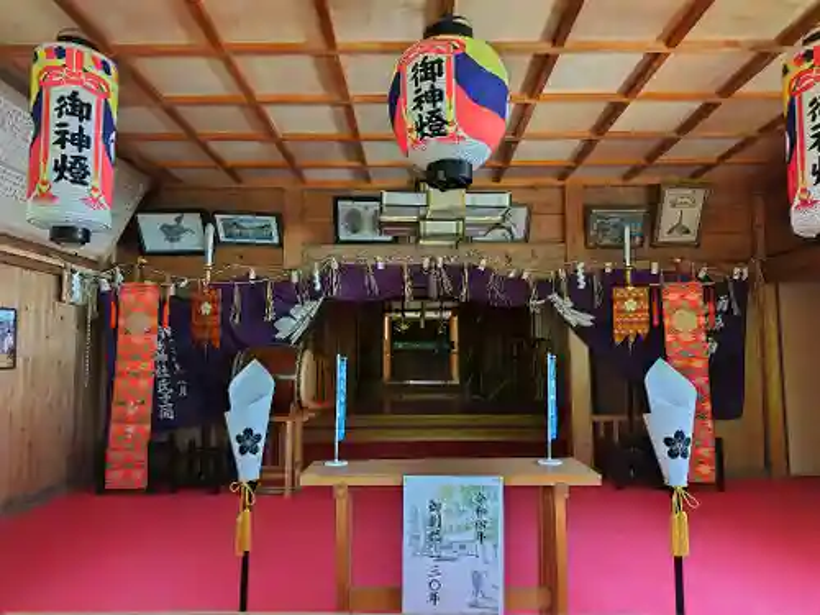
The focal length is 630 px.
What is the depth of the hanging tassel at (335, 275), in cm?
596.1
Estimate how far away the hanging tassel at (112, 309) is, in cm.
587.9
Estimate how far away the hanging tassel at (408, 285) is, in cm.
600.0
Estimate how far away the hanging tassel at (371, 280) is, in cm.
600.6
